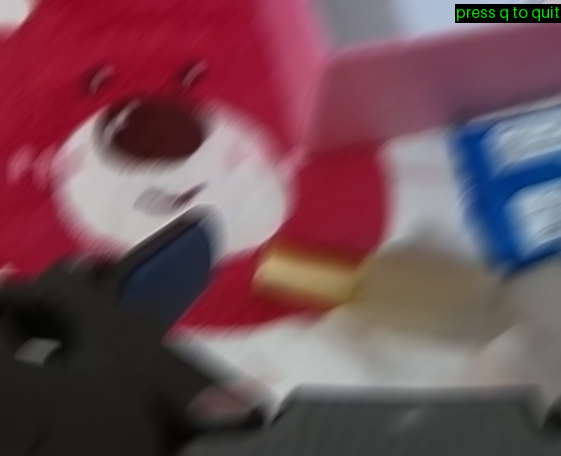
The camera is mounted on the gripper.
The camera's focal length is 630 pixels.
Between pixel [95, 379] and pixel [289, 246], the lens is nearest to pixel [95, 379].
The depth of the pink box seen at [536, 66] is 266 millimetres.
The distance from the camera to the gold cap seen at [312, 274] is 279 millimetres.
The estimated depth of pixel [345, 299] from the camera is 277 millimetres.
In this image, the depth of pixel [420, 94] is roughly 265 millimetres.
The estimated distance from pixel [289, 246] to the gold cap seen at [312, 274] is 18 millimetres.
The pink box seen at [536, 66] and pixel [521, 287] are 109 millimetres apart.
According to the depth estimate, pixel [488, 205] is 299 millimetres from the camera.
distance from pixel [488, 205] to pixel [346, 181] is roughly 71 millimetres
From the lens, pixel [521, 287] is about 297 millimetres away.
